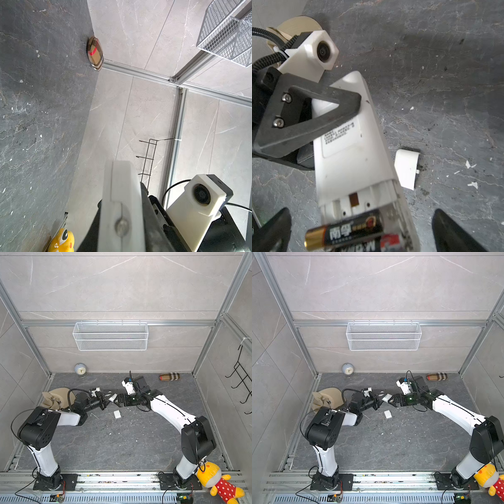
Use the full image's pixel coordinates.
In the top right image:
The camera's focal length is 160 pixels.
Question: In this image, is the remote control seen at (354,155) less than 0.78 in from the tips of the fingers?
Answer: no

